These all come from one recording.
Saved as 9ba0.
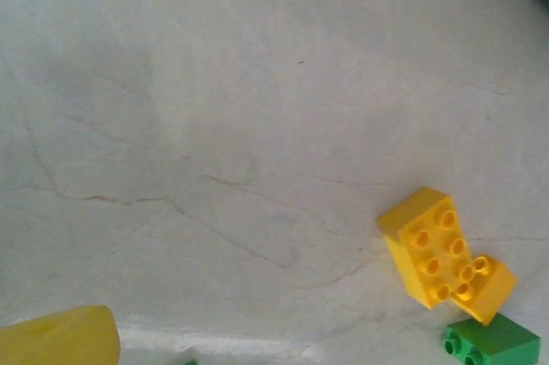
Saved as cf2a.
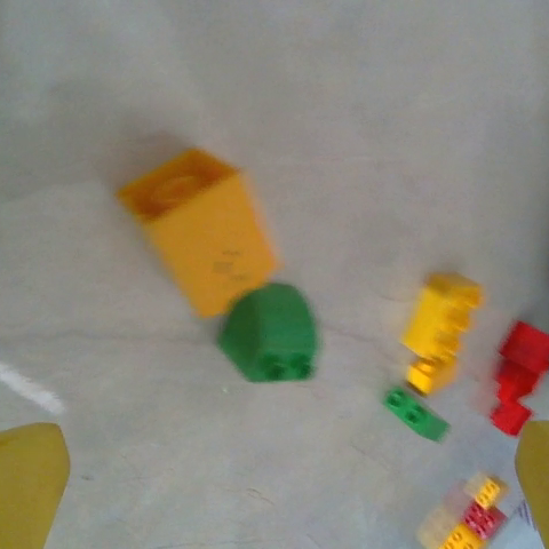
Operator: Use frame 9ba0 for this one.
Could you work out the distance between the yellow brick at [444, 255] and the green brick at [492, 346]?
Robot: 6.1 centimeters
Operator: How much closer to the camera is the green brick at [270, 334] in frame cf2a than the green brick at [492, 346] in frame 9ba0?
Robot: 5.5 centimeters
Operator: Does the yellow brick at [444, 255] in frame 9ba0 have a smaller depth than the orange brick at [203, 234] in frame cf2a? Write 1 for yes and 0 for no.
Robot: 0
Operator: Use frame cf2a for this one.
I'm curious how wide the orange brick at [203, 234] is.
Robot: 3.1 centimeters
